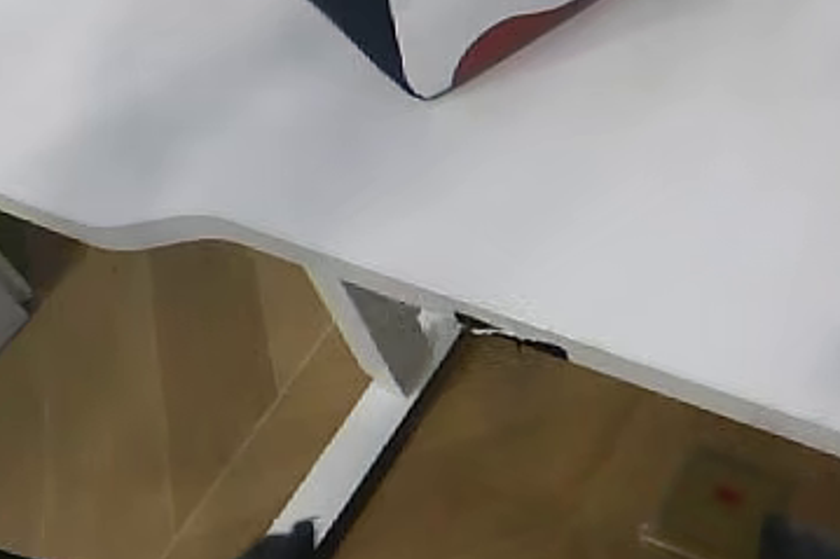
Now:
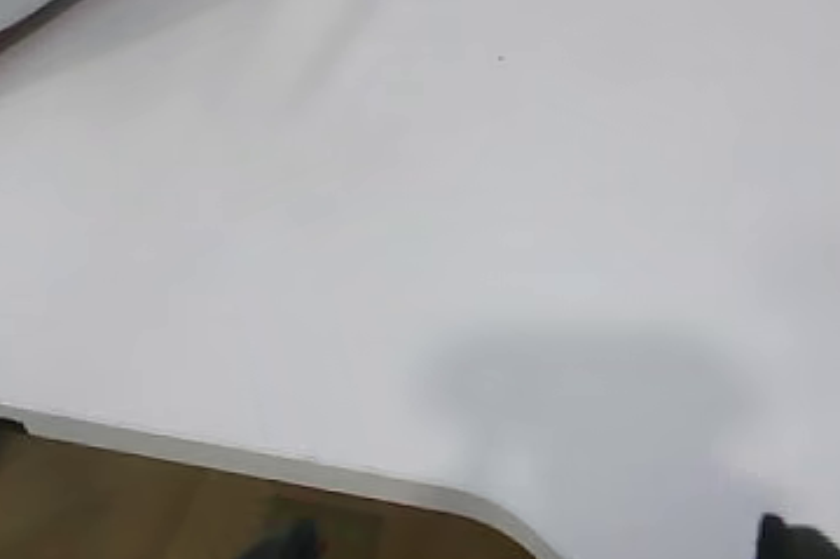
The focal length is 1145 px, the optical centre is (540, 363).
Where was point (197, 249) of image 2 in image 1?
[726, 210]
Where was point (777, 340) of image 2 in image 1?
out of view
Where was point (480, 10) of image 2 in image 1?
out of view
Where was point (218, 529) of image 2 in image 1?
[644, 461]
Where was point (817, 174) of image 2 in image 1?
out of view
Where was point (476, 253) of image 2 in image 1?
out of view
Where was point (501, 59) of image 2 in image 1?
out of view
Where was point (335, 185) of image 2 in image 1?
out of view
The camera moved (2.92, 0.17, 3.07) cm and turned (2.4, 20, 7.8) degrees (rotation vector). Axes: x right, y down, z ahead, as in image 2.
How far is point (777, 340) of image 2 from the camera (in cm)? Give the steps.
In image 1: out of view, so can't triangulate
Depth ≈ 37.0 cm
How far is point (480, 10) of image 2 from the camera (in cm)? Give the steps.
In image 1: out of view, so can't triangulate
Depth ≈ 46.3 cm
